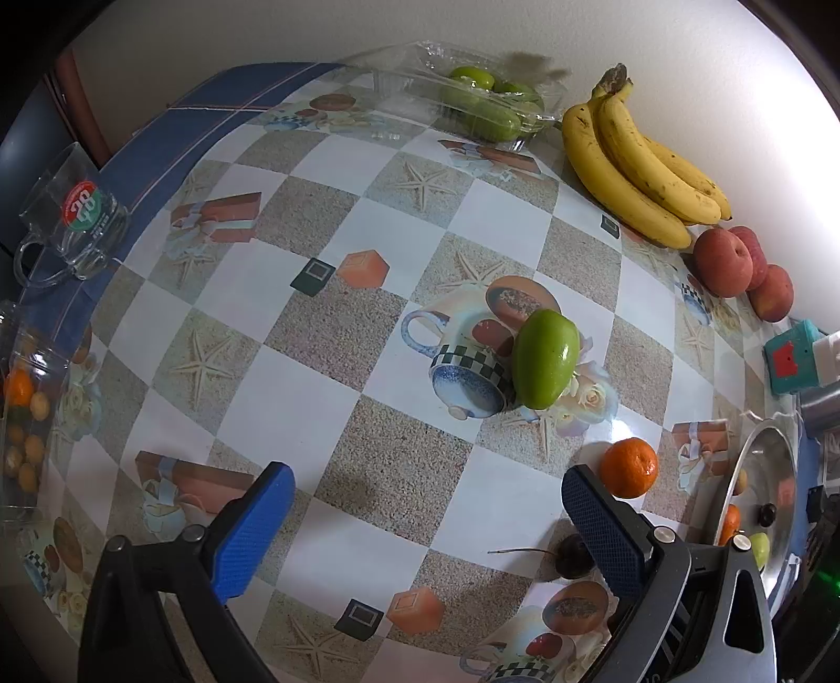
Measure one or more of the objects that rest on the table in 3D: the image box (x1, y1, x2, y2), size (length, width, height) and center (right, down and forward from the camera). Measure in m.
green mango: [511, 309, 580, 410], [0.049, 0.034, 0.033], [0.063, 0.011, 0.167] m

